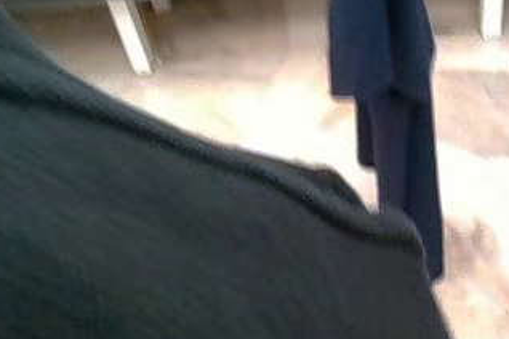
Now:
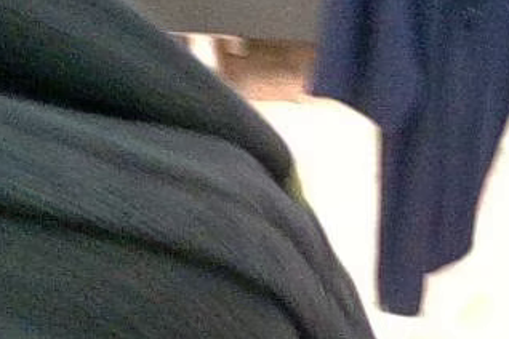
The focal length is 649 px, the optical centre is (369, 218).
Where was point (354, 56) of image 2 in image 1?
moved
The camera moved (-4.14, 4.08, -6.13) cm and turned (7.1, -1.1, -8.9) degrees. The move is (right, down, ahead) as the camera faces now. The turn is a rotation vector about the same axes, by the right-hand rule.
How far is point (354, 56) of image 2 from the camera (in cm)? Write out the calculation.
In image 1: it moved, so can't triangulate
Depth ~ 54.1 cm
